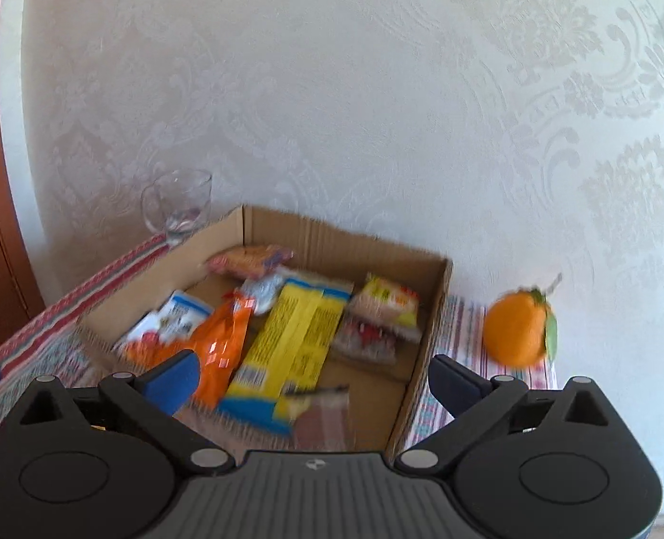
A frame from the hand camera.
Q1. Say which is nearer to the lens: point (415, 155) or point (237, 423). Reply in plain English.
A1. Point (237, 423) is closer to the camera.

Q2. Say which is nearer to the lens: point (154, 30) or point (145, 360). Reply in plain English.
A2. Point (145, 360) is closer to the camera.

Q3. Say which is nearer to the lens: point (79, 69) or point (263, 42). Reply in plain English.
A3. Point (263, 42) is closer to the camera.

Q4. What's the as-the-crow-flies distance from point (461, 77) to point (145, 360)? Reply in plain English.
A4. Close to 0.402 m.

